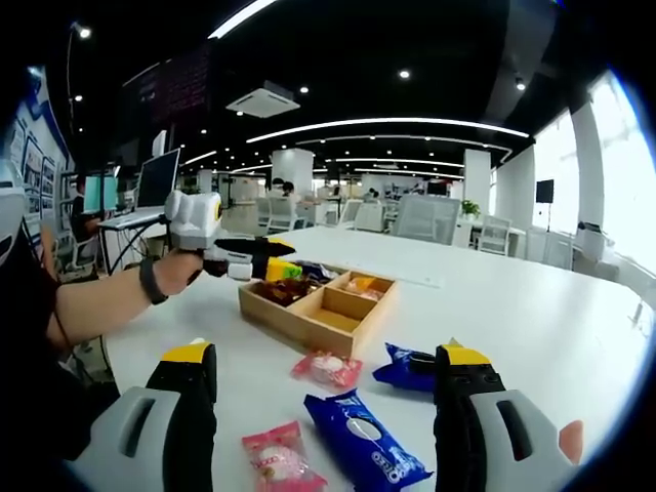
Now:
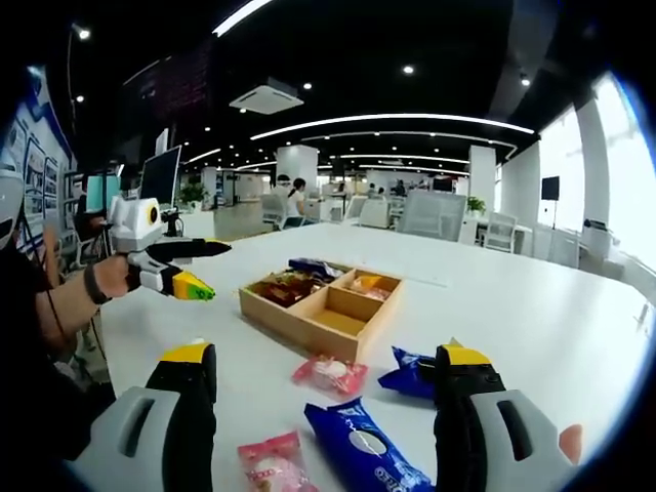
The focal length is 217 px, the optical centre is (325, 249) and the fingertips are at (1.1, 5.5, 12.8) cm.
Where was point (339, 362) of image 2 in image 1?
[335, 358]
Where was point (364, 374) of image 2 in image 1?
[359, 369]
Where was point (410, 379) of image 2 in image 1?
[402, 373]
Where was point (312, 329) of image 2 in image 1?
[309, 326]
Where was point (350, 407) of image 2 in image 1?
[346, 397]
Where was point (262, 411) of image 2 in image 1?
[264, 404]
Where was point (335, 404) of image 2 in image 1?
[333, 395]
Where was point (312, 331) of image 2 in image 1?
[309, 328]
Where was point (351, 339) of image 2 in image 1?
[346, 336]
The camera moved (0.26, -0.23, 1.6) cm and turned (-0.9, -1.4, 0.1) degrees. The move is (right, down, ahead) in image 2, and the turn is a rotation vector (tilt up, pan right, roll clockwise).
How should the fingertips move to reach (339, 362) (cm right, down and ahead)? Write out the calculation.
Same point in image 1: (335, 358)
Lens distortion: small
With the camera's turn undone = (335, 358) rotated by (0.9, 1.4, -0.1) degrees = (340, 354)
Parallax in y = 354 - 362 = -8 px, too small to triangulate
Estimated depth: about 21.3 cm
Right of the camera: about 1.5 cm
Down from the camera: about 12.3 cm
From the fingertips = (right, down, depth) - fingertips = (1.5, 12.3, 21.3) - (1.1, 5.5, 12.8) = (0.4, 6.8, 8.5) cm
Between the fingers? no
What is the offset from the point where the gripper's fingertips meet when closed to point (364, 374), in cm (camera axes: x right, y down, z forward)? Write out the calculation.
Same point in image 1: (359, 369)
Lens distortion: too large to triangulate
Estimated depth: about 20.6 cm
Right of the camera: about 4.2 cm
Down from the camera: about 13.7 cm
From the fingertips = (right, down, depth) - fingertips = (4.2, 13.7, 20.6) - (1.1, 5.5, 12.8) = (3.1, 8.2, 7.8) cm
Between the fingers? no
